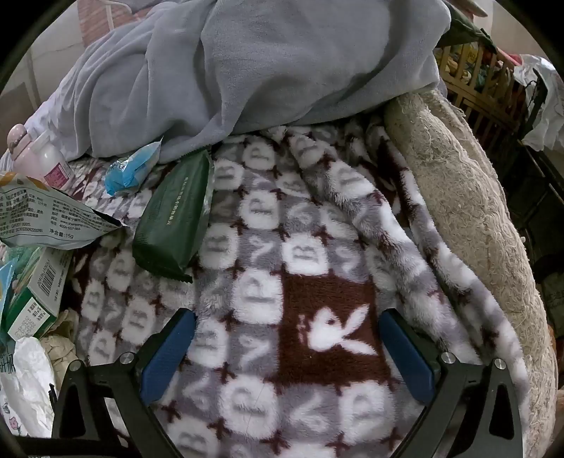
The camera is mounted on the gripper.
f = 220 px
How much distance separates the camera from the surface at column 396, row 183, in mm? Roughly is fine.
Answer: About 116 mm
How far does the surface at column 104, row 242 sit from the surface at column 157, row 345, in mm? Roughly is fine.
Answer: About 113 mm
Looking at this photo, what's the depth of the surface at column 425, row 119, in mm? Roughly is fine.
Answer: About 98 mm
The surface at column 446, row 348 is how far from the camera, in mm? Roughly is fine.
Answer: About 71 mm
